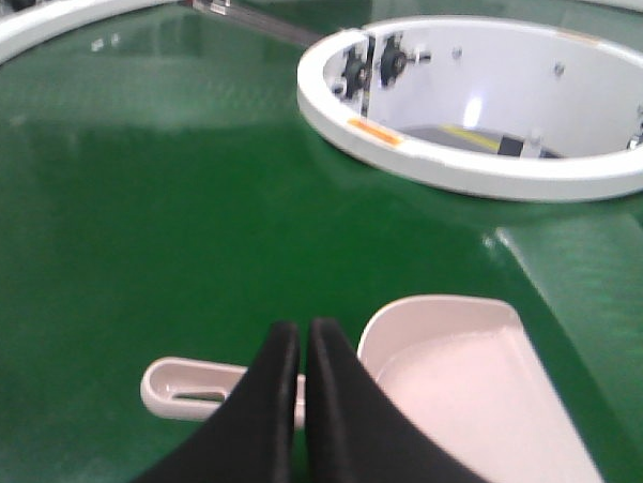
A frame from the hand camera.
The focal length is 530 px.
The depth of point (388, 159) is 63.2 cm.
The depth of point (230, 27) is 108.6 cm.
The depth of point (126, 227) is 53.6 cm.
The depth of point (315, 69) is 80.8 cm.
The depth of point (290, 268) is 50.4 cm.
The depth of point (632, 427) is 39.2 cm.
